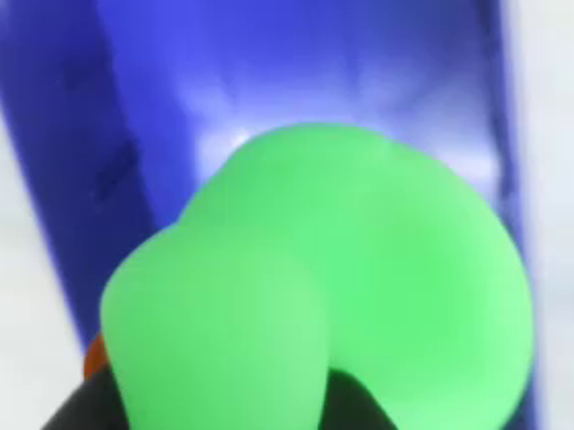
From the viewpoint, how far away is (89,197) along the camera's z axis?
0.19 m

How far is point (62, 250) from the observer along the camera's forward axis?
178 millimetres

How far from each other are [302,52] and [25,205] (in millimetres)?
115

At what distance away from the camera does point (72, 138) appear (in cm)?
18.5

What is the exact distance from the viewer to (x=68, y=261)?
7.09 inches

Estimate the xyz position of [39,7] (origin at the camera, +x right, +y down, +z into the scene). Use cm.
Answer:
(-6.3, -5.4, 17.4)

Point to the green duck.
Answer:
(320, 322)

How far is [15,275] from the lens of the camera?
255 millimetres

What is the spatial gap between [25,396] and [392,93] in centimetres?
19.1

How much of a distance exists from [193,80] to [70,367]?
0.13 metres

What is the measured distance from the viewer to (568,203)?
197mm

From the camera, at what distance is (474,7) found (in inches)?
7.02

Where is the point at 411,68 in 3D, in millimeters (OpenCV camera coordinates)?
(31, -38, 188)

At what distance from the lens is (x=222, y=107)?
20.4 cm

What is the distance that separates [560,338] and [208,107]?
117mm
